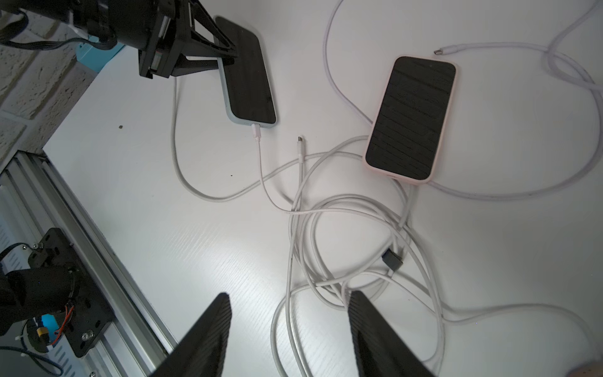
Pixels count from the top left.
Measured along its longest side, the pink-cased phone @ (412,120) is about 0.154 metres.
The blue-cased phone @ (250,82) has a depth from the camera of 0.304 metres.
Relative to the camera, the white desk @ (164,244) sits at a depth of 0.318 metres.
